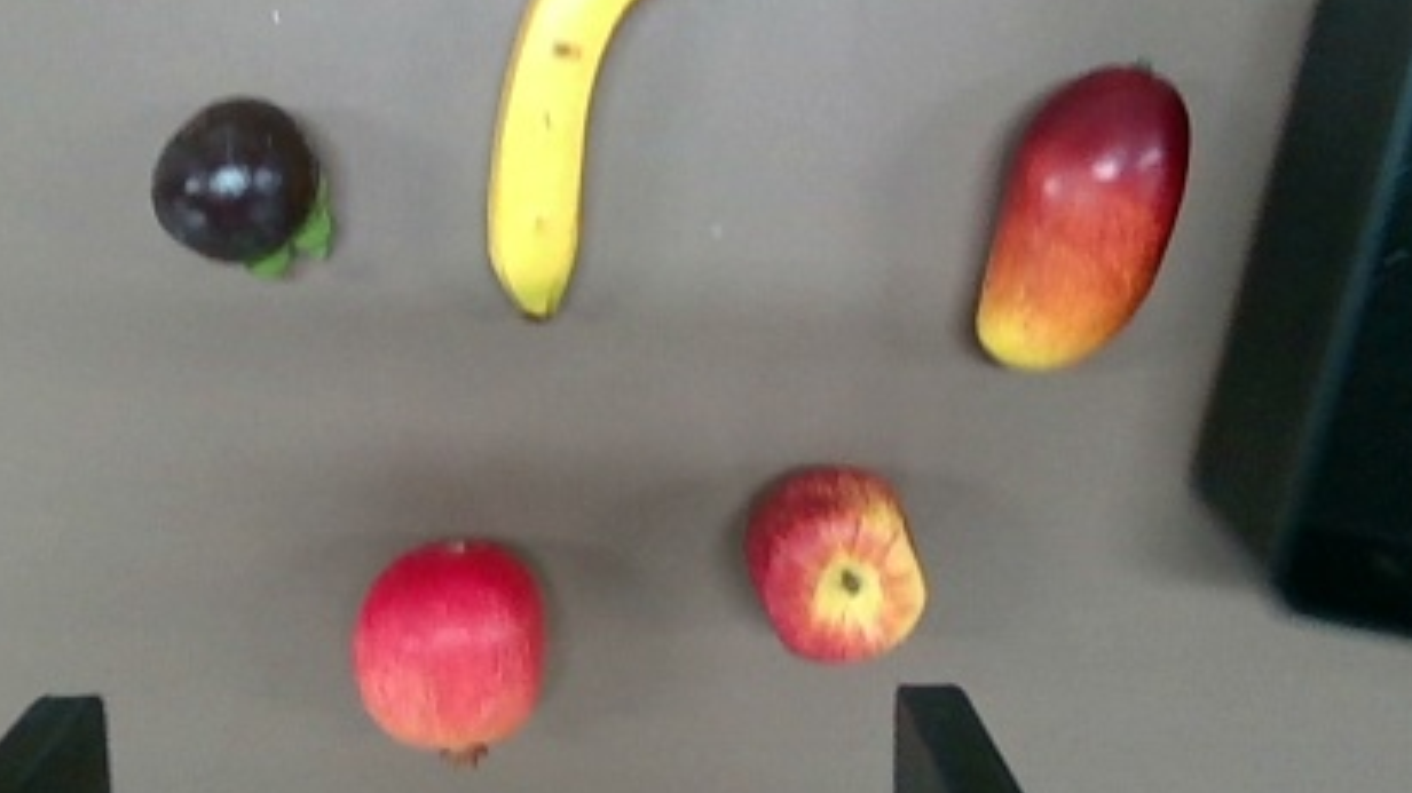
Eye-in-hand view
If the picture were rotated 270 degrees clockwise, would the apple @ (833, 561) appear above or below the dark purple fruit @ (235, 187)?
above
Sweeping across the image from its right edge, which of the apple or the dark purple fruit @ (235, 187) would the gripper draw level with first?
the apple
If your eyes travel down the frame, which of the dark purple fruit @ (235, 187) or the apple is the final one they meet?
the apple
If this photo were rotated 180 degrees, which would then sit nearer the bottom edge, the dark purple fruit @ (235, 187) or the apple?
the dark purple fruit
